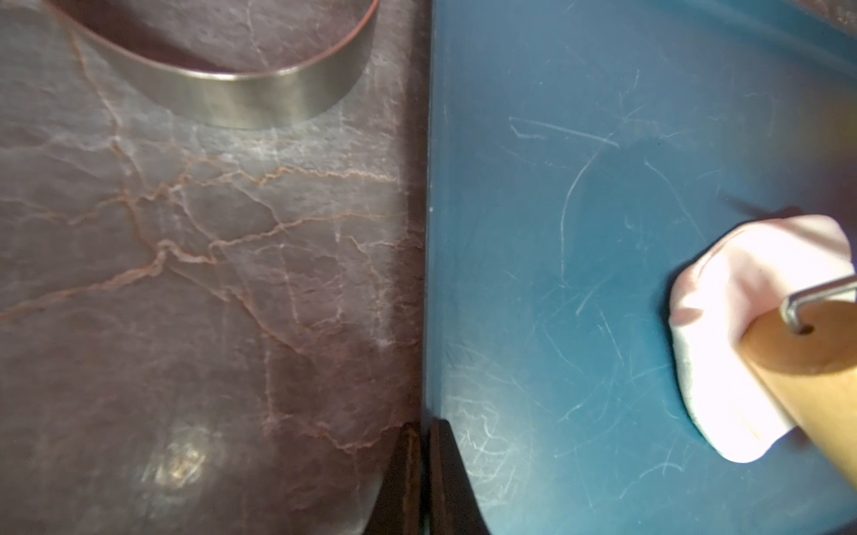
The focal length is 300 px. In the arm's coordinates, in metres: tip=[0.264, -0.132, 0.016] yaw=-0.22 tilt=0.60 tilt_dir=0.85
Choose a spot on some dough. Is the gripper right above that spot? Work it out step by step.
Dough: pixel (723, 333)
Where the gripper would land: (419, 425)
Error right in the picture ≈ 0.123 m
Error up in the picture ≈ 0.026 m
Picture right, in the arm's axes = (cos(yaw), sin(yaw)) = (cos(-0.22), sin(-0.22)) = (0.976, -0.218)
Picture up, in the arm's axes = (-sin(yaw), cos(yaw)) = (0.218, 0.976)
Move = error right * picture right + error up * picture up = 0.123 * (0.976, -0.218) + 0.026 * (0.218, 0.976) = (0.126, -0.001) m
Target = tip + move = (0.264, -0.132) + (0.126, -0.001) = (0.390, -0.133) m
Length of the move = sqrt(0.126^2 + (-0.001)^2) = 0.126 m
Lined up (within 0.02 m)? 0.126 >= 0.02, so no
